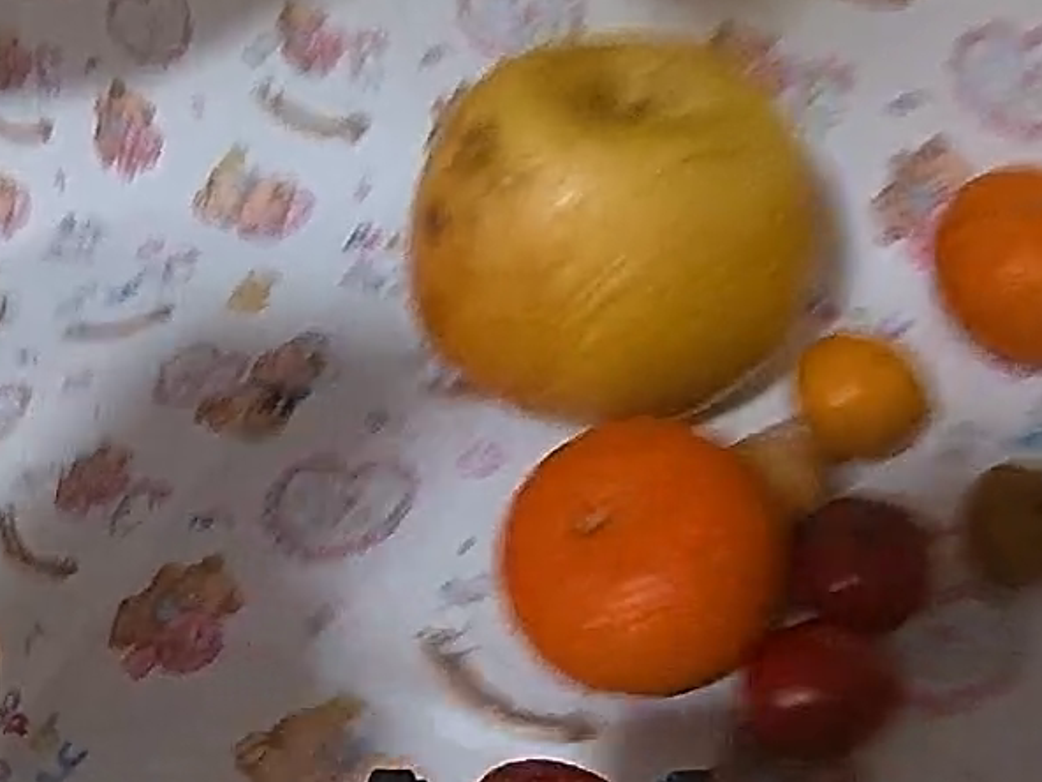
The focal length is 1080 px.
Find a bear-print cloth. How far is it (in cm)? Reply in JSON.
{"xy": [85, 340], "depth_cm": 30.8}
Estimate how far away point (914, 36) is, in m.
0.234
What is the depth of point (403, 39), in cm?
29.0
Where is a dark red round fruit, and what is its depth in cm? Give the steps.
Location: (819, 682)
Edge pixels: (821, 622), (821, 758)
Size in pixels = 758 - 622 = 136 px
Physical size ≈ 2.3 cm
Depth = focal length * physical size / size in pixels = 1080 * 2.3 / 136 = 18.3 cm
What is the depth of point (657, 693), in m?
0.184
